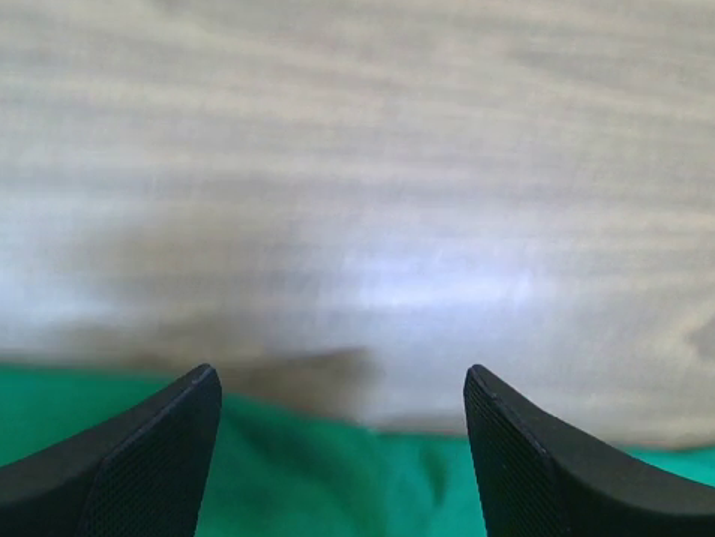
Prompt: Camera-to-spot at [51, 233] range?
Response: 15.3 cm, roughly.

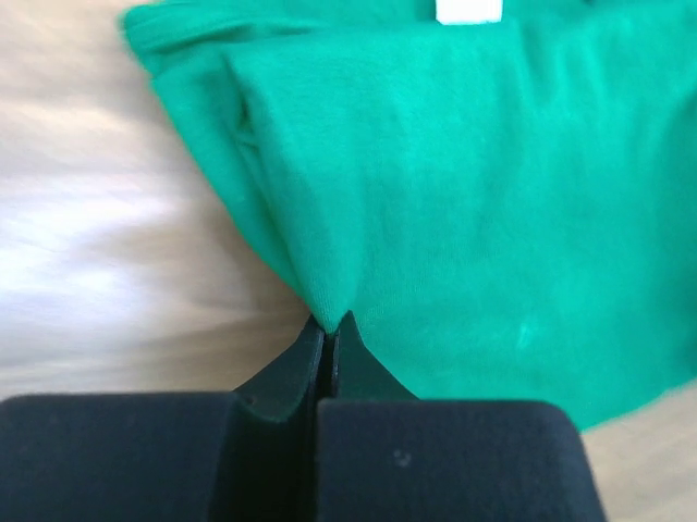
Prompt: Camera-to-spot at [242, 145] range?
Response: 14.7 cm, roughly.

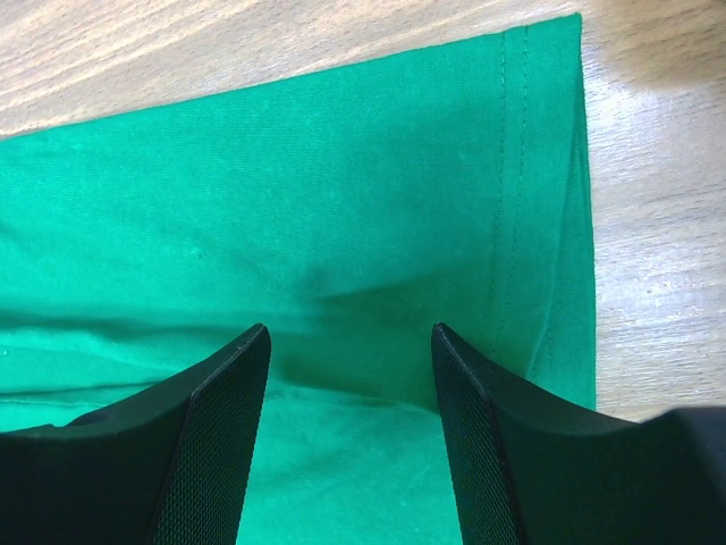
Prompt: Camera-to-spot at [448, 517] range?
Response: 17.6 cm, roughly.

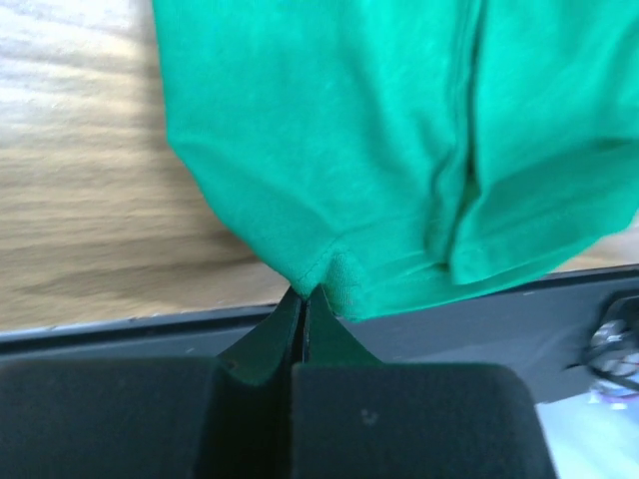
Prompt: Camera-to-spot at [46, 133] range?
Response: 11.6 cm, roughly.

